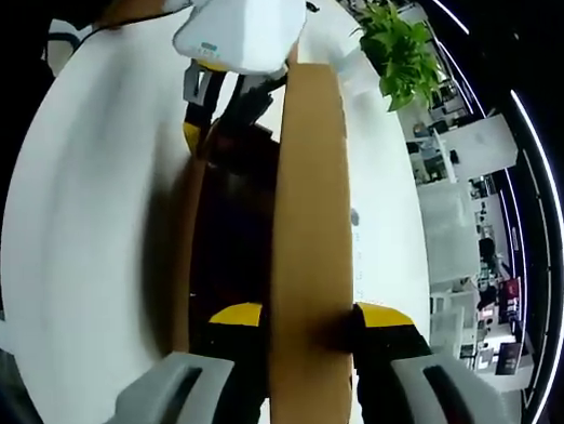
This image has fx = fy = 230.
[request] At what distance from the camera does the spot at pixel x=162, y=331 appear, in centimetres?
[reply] 20.4
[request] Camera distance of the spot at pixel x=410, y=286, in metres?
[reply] 0.633
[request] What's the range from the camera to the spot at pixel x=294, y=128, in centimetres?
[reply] 14.2
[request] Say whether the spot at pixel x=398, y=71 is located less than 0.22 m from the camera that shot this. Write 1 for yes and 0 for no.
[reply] 0
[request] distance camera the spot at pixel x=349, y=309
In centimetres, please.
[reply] 9.8
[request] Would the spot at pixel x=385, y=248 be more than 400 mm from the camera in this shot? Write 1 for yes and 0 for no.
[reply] 1
